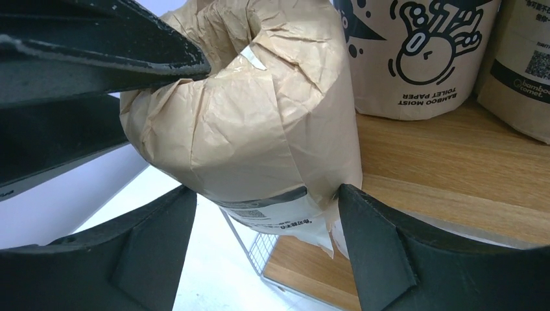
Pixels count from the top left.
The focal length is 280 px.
To bring the tool in line with the printed tan roll at (417,40), nudge it right.
